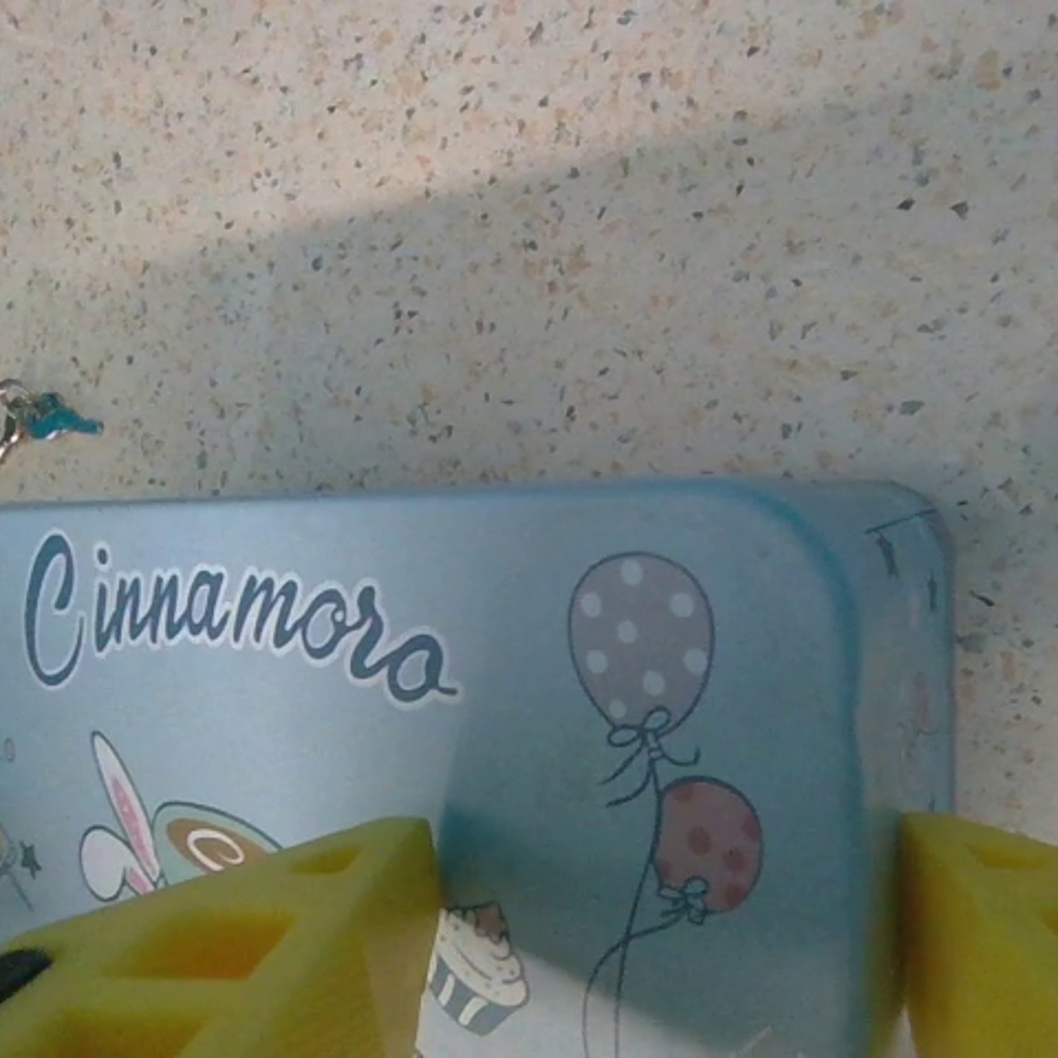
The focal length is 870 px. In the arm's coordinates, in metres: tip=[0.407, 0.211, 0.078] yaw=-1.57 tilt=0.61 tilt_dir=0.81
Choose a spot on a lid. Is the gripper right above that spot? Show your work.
Lid: pixel (490, 706)
Where the gripper would land: (657, 858)
Gap right in the image ≈ -0.014 m
Gap up in the image ≈ 0.018 m
Image right, in the arm's axes = (cos(yaw), sin(yaw)) = (cos(-1.57), sin(-1.57)) = (0.001, -1.000)
Image up, in the arm's axes = (-sin(yaw), cos(yaw)) = (1.000, 0.001)
Move = gap right * image right + gap up * image up = -0.014 * (0.001, -1.000) + 0.018 * (1.000, 0.001) = (0.018, 0.014) m
New position = tip + move = (0.407, 0.211) + (0.018, 0.014) = (0.425, 0.225) m
Distance to move = sqrt(0.018^2 + 0.014^2) = 0.023 m
Lined up (within 0.02 m)? 0.023 >= 0.02, so no
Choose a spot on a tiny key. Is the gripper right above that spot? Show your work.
Tiny key: pixel (36, 417)
Where the gripper would land: (657, 858)
Gap right in the image ≈ -0.234 m
Gap up in the image ≈ 0.064 m
Image right, in the arm's axes = (cos(yaw), sin(yaw)) = (cos(-1.57), sin(-1.57)) = (0.001, -1.000)
Image up, in the arm's axes = (-sin(yaw), cos(yaw)) = (1.000, 0.001)
Move = gap right * image right + gap up * image up = -0.234 * (0.001, -1.000) + 0.064 * (1.000, 0.001) = (0.064, 0.234) m
New position = tip + move = (0.407, 0.211) + (0.064, 0.234) = (0.471, 0.445) m
Distance to move = sqrt(0.064^2 + 0.234^2) = 0.243 m
Lined up (within 0.02 m)? 0.243 >= 0.02, so no
